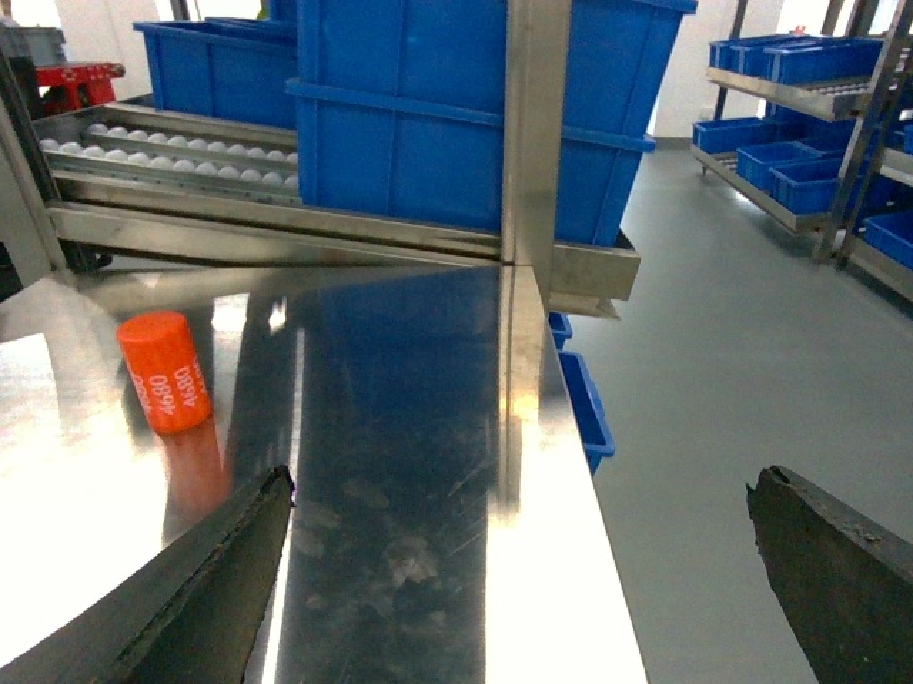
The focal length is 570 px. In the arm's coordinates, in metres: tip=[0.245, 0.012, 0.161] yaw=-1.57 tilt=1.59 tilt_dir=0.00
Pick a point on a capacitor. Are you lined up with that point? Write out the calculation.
Capacitor: pixel (164, 371)
Spot straight below the gripper: below the picture
Error right in the picture ≈ -0.230 m
Error up in the picture ≈ 0.272 m
Picture right, in the arm's axes = (cos(yaw), sin(yaw)) = (cos(-1.57), sin(-1.57)) = (0.001, -1.000)
Picture up, in the arm's axes = (-sin(yaw), cos(yaw)) = (1.000, 0.001)
Move = error right × picture right + error up × picture up = -0.230 × (0.001, -1.000) + 0.272 × (1.000, 0.001) = (0.272, 0.230) m
Target = tip + move = (0.245, 0.012) + (0.272, 0.230) = (0.517, 0.242) m
Length of the move = √(0.272² + 0.230²) = 0.356 m
Lined up (within 0.02 m)? 0.356 ≥ 0.02, so no
